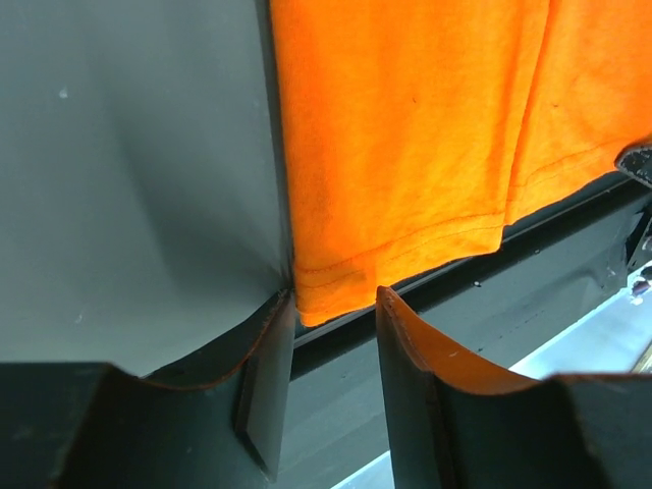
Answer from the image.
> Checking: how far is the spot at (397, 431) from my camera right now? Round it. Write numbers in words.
Nine centimetres.
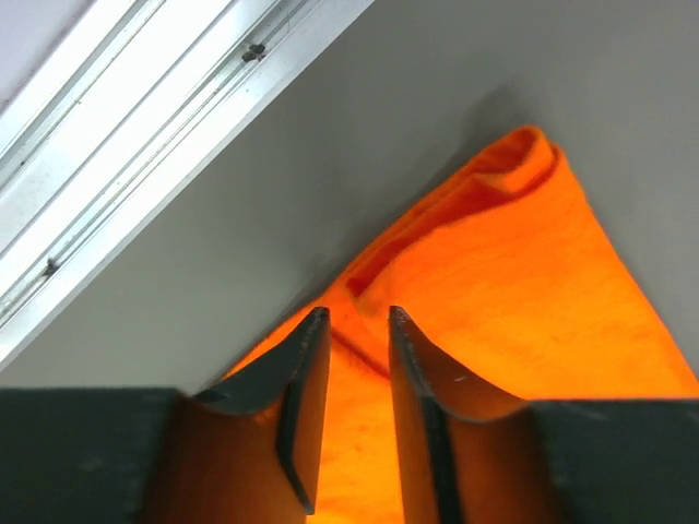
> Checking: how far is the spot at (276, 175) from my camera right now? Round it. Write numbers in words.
Fifteen centimetres.
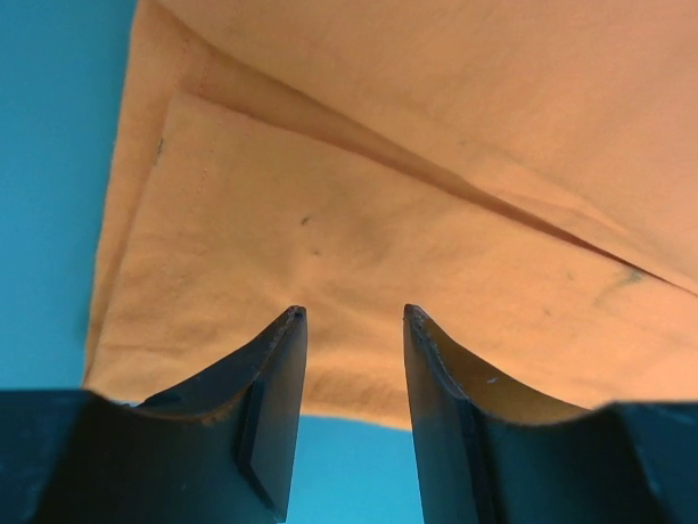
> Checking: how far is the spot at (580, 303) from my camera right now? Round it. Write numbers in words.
Twenty centimetres.
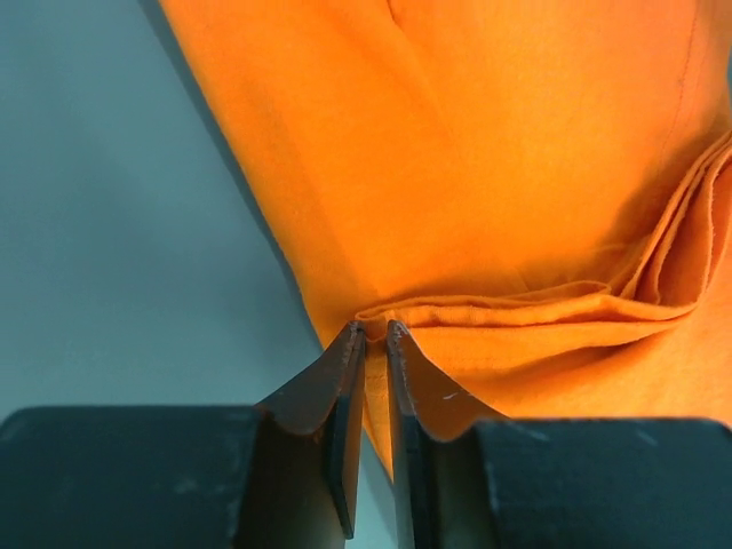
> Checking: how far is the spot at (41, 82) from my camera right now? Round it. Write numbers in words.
Twelve centimetres.
